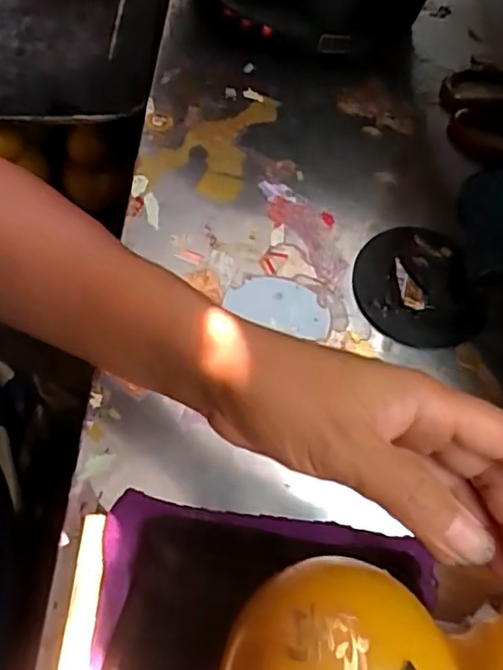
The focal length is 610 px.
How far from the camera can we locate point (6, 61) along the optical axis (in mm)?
639

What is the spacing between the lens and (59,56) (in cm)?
64.0

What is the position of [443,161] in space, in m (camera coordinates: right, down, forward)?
(0.153, -0.141, 0.490)

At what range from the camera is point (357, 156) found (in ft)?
1.559

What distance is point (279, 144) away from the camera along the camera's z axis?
1.535 ft

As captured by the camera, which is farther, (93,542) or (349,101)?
(349,101)

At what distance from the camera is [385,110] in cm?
50.3

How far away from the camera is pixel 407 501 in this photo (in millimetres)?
219

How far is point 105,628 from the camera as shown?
0.289m

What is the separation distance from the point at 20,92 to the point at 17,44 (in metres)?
0.079

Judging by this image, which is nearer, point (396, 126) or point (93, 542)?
point (93, 542)

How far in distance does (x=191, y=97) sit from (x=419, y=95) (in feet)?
0.643

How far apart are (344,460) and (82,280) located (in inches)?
5.77

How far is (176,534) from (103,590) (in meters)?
0.043

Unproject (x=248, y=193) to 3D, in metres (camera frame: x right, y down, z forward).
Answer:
(-0.003, -0.107, 0.449)

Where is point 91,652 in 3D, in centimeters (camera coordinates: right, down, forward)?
(-7.4, 14.4, 28.5)

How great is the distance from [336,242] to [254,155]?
0.098m

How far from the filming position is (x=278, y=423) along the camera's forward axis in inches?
9.15

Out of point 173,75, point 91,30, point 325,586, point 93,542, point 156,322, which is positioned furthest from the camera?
point 91,30

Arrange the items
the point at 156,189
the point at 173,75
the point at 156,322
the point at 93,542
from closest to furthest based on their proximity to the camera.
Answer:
the point at 156,322 < the point at 93,542 < the point at 156,189 < the point at 173,75

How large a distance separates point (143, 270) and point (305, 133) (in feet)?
0.821

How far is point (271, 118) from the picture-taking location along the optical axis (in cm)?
49.2

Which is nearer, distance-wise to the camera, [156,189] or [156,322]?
[156,322]
